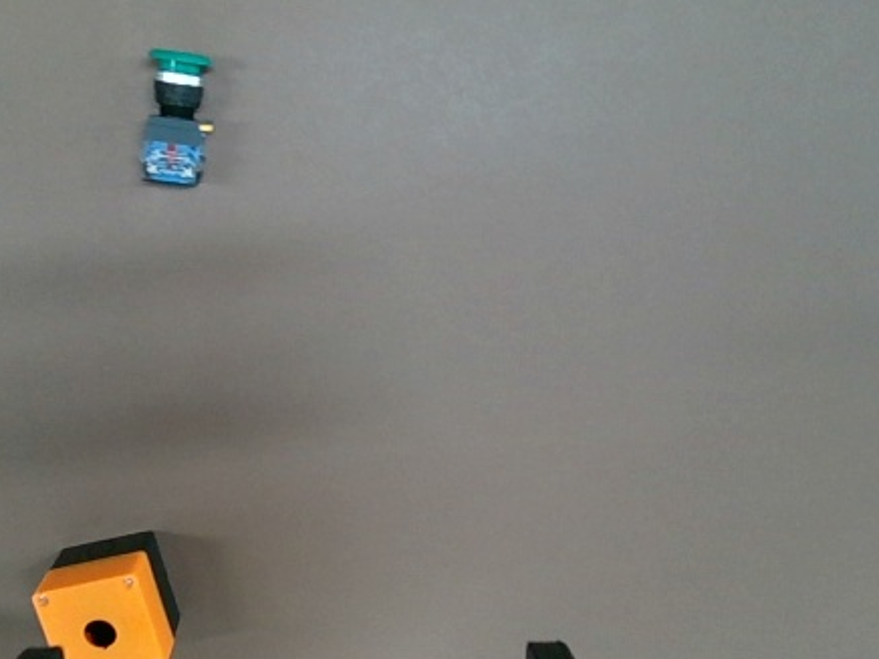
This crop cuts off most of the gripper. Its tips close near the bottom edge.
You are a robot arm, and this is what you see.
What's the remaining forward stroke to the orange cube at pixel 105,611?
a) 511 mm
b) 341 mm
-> b
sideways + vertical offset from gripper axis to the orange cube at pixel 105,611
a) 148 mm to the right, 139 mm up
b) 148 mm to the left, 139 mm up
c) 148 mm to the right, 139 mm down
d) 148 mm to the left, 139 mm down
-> d
